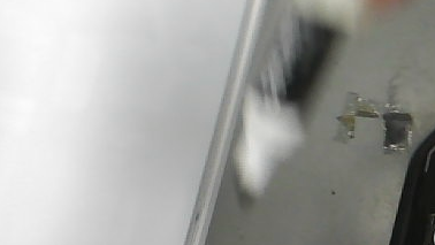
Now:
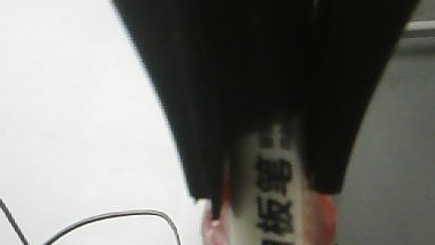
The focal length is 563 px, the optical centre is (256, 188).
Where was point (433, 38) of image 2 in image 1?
out of view
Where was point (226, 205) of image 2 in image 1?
moved
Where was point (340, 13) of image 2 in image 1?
moved
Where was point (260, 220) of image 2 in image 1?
moved
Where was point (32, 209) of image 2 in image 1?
out of view
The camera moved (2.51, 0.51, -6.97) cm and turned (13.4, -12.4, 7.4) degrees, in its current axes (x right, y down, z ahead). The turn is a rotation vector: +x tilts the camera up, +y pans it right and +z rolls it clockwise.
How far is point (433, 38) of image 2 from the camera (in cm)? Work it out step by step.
Same point in image 1: out of view, so can't triangulate
Depth by eye ≈ 121.6 cm
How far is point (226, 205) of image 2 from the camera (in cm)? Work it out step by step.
Same point in image 1: it moved, so can't triangulate
Depth by eye ≈ 10.1 cm
